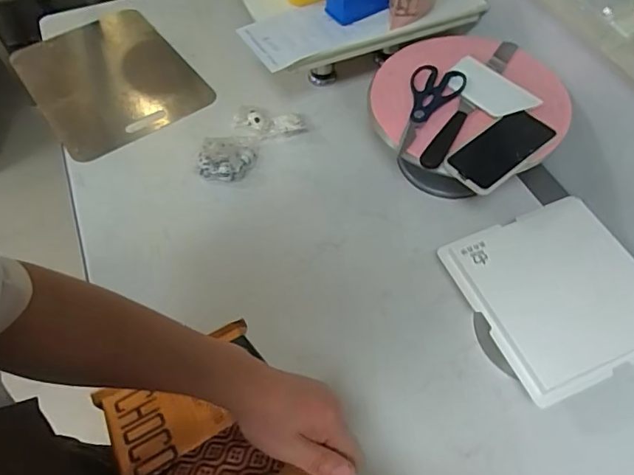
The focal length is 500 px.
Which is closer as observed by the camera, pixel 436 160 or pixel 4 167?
pixel 436 160

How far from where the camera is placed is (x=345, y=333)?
0.730 meters

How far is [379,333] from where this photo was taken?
0.726m

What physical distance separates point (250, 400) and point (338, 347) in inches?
11.82

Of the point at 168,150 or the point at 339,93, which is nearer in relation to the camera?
the point at 168,150

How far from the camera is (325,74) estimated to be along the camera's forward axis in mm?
1031

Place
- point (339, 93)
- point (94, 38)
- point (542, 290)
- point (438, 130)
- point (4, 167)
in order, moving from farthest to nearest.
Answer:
point (4, 167)
point (94, 38)
point (339, 93)
point (438, 130)
point (542, 290)

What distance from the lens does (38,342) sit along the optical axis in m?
0.413

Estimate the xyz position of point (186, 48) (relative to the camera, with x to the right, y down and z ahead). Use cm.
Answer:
(-29.9, -43.3, 113.1)

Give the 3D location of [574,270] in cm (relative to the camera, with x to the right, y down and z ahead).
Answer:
(35.5, 4.5, 68.8)

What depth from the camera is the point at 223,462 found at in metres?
0.443

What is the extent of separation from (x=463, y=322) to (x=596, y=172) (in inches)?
13.88

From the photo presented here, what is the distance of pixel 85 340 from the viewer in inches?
16.72

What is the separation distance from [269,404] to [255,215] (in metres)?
0.457

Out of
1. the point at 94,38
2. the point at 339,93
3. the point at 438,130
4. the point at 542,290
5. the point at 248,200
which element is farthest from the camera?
the point at 94,38

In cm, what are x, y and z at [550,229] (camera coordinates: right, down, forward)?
(33.9, -1.2, 72.5)

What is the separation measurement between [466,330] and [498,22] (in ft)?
1.886

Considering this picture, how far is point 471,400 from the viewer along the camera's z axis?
0.666 metres

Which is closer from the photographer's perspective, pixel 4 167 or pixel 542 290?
pixel 542 290

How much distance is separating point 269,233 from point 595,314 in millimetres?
486

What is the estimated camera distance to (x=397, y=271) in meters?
0.781

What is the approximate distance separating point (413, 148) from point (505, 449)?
1.380ft

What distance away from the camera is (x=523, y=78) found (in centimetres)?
77.5
